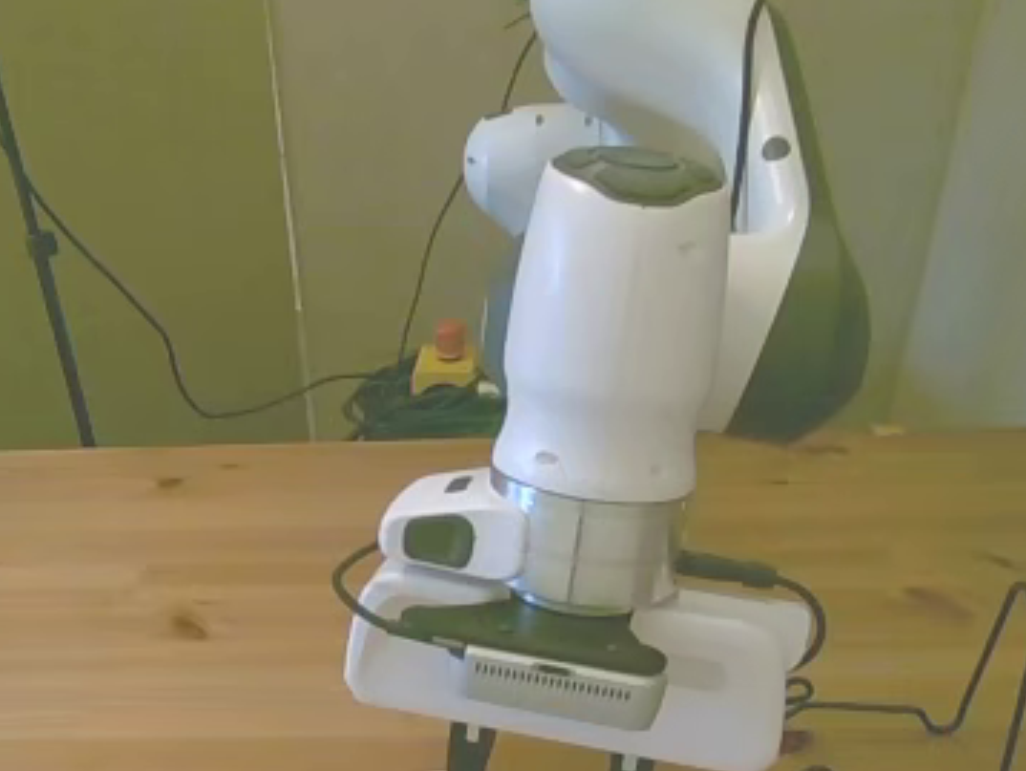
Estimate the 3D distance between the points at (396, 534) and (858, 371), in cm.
22.8
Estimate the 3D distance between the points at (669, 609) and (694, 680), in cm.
3.5
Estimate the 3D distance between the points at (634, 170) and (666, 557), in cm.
15.5
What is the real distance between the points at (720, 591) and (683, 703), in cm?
5.1
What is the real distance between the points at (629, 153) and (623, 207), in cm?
4.6
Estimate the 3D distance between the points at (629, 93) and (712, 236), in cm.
24.5
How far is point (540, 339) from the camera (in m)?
0.45
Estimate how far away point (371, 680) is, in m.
0.53
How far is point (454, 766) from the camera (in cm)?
53.9
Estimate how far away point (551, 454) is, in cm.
45.5
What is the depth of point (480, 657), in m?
0.51
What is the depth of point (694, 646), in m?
0.49
